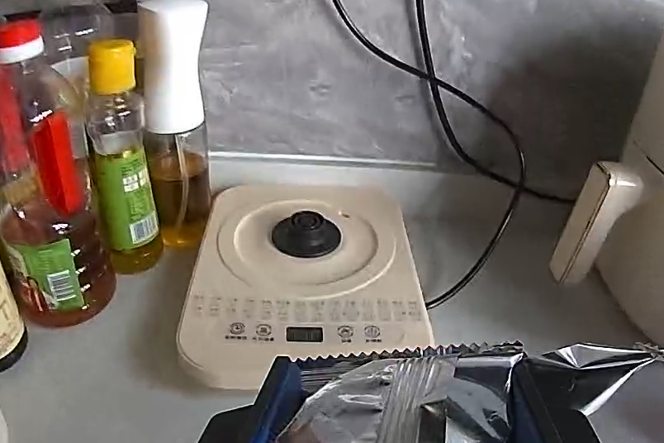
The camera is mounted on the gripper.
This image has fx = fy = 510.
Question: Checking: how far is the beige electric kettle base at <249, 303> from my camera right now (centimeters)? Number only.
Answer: 33.6

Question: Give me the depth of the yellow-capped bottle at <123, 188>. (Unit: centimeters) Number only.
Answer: 33.9

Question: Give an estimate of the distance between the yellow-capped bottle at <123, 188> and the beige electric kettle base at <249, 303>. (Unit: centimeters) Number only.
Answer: 13.1

